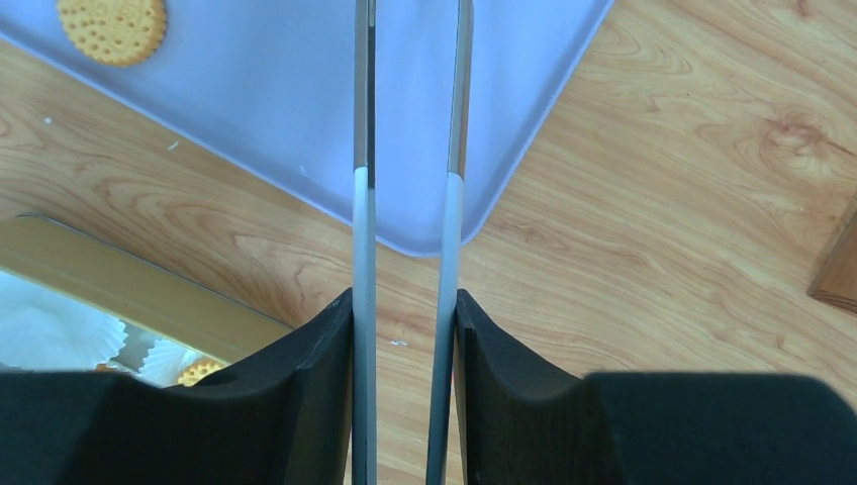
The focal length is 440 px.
To line the lilac tray seen at column 242, row 83 up with the gripper, the robot's other arm would have to move it in this image to the right.
To place the lilac tray seen at column 242, row 83 at the white paper liner seen at column 61, row 335, the robot would have to move it horizontally to the left in the image.
Keeping the gripper fixed, to line up with it the cookie seen at column 114, row 29 would have to be pushed in this view to the right.
the on-screen vertical direction for getting the lilac tray seen at column 242, row 83 to the white paper liner seen at column 61, row 335 is down
In image terms, the vertical direction the cookie seen at column 114, row 29 must move to reach the white paper liner seen at column 61, row 335 is down.
